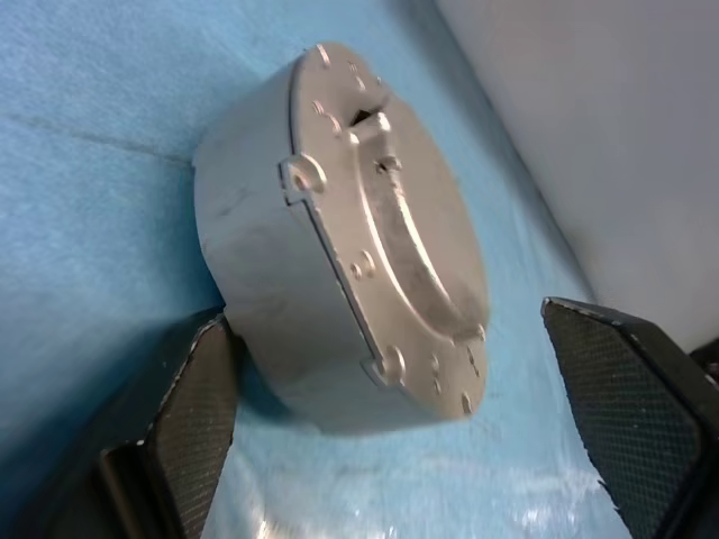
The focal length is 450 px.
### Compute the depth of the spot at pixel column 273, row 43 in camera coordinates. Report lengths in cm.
16.2 centimeters

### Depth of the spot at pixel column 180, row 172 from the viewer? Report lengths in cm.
11.0 centimeters

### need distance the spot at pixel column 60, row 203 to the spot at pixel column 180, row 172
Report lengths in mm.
30 millimeters

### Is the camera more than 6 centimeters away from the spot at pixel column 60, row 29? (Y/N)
Y

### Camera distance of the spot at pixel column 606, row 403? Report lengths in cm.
7.9 centimeters

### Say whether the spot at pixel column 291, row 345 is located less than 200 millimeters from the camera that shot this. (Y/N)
Y

